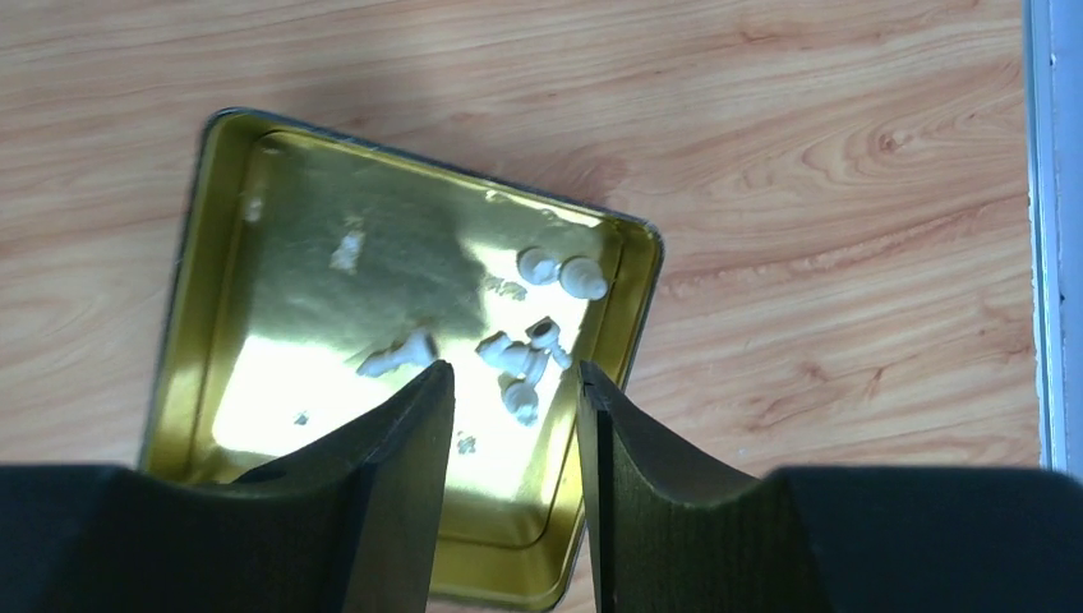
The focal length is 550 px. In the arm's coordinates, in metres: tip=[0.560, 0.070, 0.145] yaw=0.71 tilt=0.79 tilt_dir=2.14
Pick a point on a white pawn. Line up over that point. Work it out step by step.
White pawn: pixel (415, 351)
Spot straight below the gripper: (490, 325)
Gap right in the image ~ -0.034 m
Gap up in the image ~ -0.010 m
Image right, in the arm's axes = (cos(yaw), sin(yaw)) = (cos(0.71), sin(0.71)) = (0.758, 0.652)
Image up, in the arm's axes = (-sin(yaw), cos(yaw)) = (-0.652, 0.758)
Move = gap right * image right + gap up * image up = -0.034 * (0.758, 0.652) + (-0.010) * (-0.652, 0.758) = (-0.019, -0.030) m
Goal = tip + move = (0.560, 0.070) + (-0.019, -0.030) = (0.541, 0.040) m
Length of the move = sqrt((-0.019)**2 + (-0.030)**2) = 0.036 m
Lined up to begin with (within 0.02 m)? 0.036 >= 0.02, so no
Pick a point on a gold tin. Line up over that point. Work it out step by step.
Gold tin: pixel (287, 309)
Spot straight below the gripper: (490, 325)
Gap right in the image ~ -0.089 m
Gap up in the image ~ 0.008 m
Image right, in the arm's axes = (cos(yaw), sin(yaw)) = (cos(0.71), sin(0.71)) = (0.758, 0.652)
Image up, in the arm's axes = (-sin(yaw), cos(yaw)) = (-0.652, 0.758)
Move = gap right * image right + gap up * image up = -0.089 * (0.758, 0.652) + 0.008 * (-0.652, 0.758) = (-0.073, -0.052) m
Goal = tip + move = (0.560, 0.070) + (-0.073, -0.052) = (0.487, 0.018) m
Length of the move = sqrt((-0.073)**2 + (-0.052)**2) = 0.090 m
Lined up to begin with (within 0.02 m)? 0.090 >= 0.02, so no
